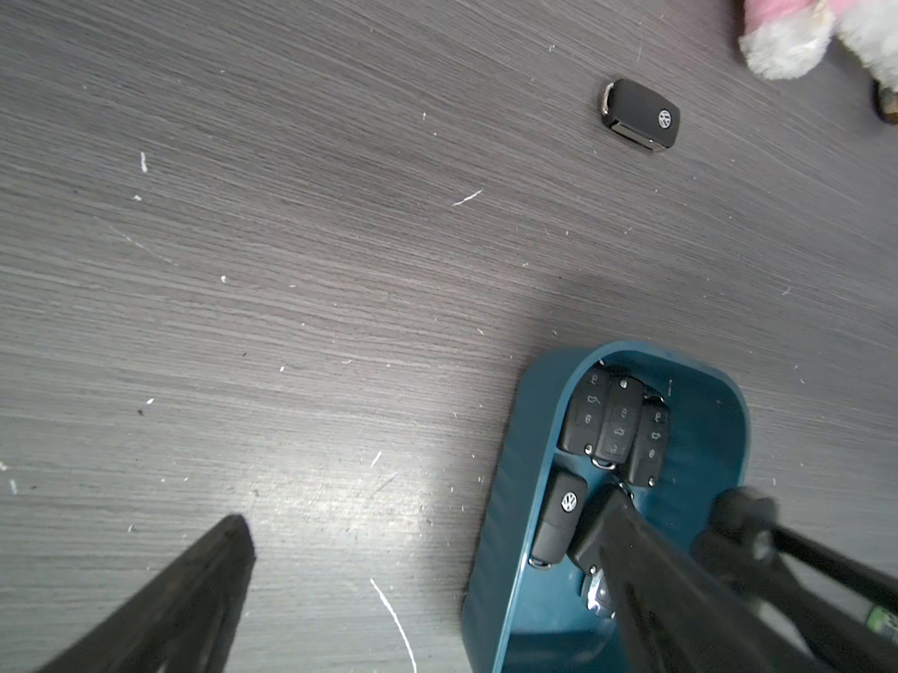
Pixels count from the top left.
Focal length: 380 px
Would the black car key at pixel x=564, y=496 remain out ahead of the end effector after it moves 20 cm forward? No.
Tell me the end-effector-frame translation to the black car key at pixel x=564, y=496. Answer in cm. right: 10.0, down: 13.0, forward: 12.1
